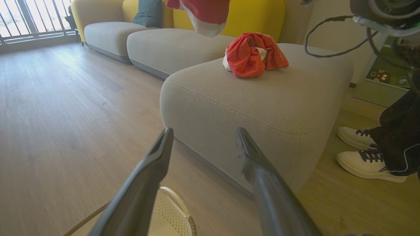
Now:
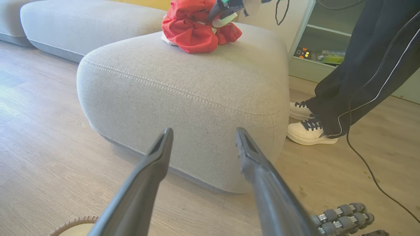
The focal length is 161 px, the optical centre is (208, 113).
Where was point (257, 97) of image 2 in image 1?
[289, 118]
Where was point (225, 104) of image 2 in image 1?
[260, 120]
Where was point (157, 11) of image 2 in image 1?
[225, 38]
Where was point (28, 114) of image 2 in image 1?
[124, 112]
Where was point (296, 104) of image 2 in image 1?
[358, 132]
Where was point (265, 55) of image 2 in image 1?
[311, 80]
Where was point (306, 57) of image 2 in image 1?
[383, 80]
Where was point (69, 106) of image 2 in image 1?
[150, 109]
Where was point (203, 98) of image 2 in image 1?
[243, 113]
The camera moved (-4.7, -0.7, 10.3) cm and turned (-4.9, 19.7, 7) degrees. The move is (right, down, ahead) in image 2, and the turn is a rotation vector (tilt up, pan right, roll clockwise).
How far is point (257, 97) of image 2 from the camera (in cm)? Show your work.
In image 1: (289, 118)
Lens distortion: small
Corrected for the turn = (289, 118) rotated by (4.9, -19.7, -7) degrees = (227, 99)
Shift in x = 227 − 257 = -30 px
Pixels from centre = 227 − 208 = 19 px
Depth = (focal length × move right − pixels from centre × move ahead) ÷ shift = (161 × (-4.7) − 19 × 10.3) ÷ (-30) = (-756.7 − 195.7) ÷ (-30) = -952.4 ÷ (-30) = 31.7 cm
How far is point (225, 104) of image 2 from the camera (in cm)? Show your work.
In image 1: (260, 120)
Lens distortion: small
Corrected for the turn = (260, 120) rotated by (4.9, -19.7, -7) degrees = (203, 103)
Shift in x = 203 − 225 = -22 px
Pixels from centre = 203 − 208 = -5 px
Depth = (focal length × move right − pixels from centre × move ahead) ÷ shift = (161 × (-4.7) − (-5) × 10.3) ÷ (-22) = (-756.7 − (-51.5)) ÷ (-22) = -705.2 ÷ (-22) = 32.1 cm
